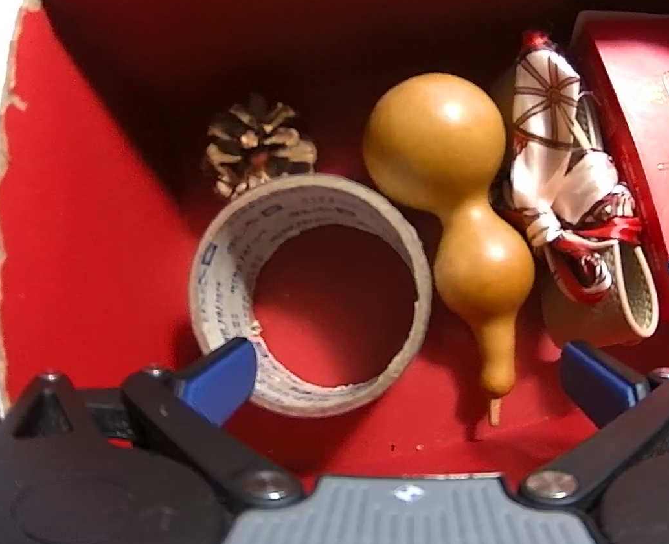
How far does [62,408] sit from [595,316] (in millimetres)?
172

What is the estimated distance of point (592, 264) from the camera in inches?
6.10

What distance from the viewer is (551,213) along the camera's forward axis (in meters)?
0.17

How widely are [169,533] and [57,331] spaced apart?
98 millimetres

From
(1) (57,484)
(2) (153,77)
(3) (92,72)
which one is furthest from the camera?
(2) (153,77)

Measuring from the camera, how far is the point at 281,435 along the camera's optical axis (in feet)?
0.70

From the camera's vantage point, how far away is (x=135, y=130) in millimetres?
198

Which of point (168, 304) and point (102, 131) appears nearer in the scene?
point (102, 131)

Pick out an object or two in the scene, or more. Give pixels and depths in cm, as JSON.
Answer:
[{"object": "tape roll", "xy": [309, 292], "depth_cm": 22.1}]

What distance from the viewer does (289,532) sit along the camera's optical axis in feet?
0.18

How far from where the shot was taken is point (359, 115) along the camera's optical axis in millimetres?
227

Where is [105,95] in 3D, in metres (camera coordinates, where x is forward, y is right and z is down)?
(0.174, -0.098, -0.069)

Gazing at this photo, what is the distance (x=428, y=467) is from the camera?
188mm

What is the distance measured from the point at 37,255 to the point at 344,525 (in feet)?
0.39

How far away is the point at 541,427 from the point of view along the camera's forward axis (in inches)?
7.51

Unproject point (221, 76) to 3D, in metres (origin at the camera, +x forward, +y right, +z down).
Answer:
(0.209, -0.055, -0.089)

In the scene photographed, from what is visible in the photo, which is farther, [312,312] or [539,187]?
[312,312]
